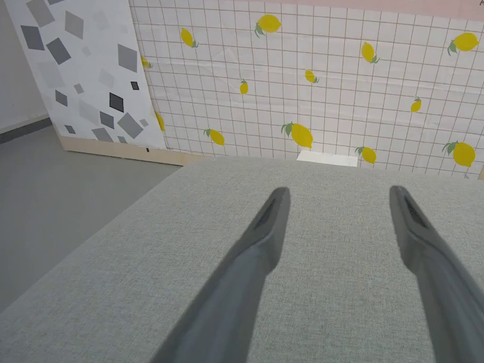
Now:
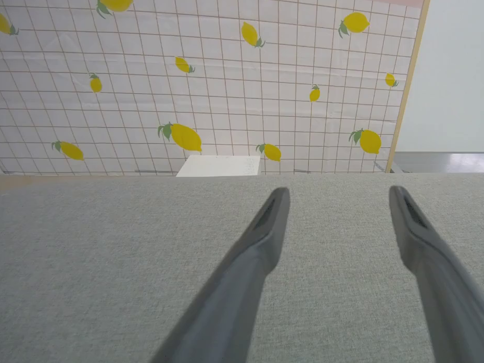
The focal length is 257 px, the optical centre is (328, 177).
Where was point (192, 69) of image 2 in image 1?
[316, 80]
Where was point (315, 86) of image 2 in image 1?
[417, 98]
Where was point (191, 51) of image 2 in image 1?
[318, 65]
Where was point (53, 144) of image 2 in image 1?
[205, 131]
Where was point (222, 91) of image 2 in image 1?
[336, 99]
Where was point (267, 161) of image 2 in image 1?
[363, 162]
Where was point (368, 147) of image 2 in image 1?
[461, 159]
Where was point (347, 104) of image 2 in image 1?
[446, 116]
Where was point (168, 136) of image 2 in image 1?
[288, 133]
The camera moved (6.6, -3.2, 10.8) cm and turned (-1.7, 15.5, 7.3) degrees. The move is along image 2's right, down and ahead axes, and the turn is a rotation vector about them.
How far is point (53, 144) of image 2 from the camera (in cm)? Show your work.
Match in image 1: (205, 131)
Lens distortion: too large to triangulate
Estimated depth: about 73.6 cm
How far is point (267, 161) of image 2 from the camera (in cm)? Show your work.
Match in image 1: (363, 162)
Lens distortion: small
With the camera's turn undone = (363, 162) rotated by (1.7, -15.5, -7.3) degrees = (291, 154)
Parallax in x = 291 - 267 = 24 px
Pixels from centre = 291 - 328 = -37 px
Depth = (focal length * move right - pixels from centre * move ahead) / parallax = (257 * 6.6 - (-37) * 10.8) / 24 = (1696.2 - (-399.6)) / 24 = 2095.8 / 24 = 87.3 cm
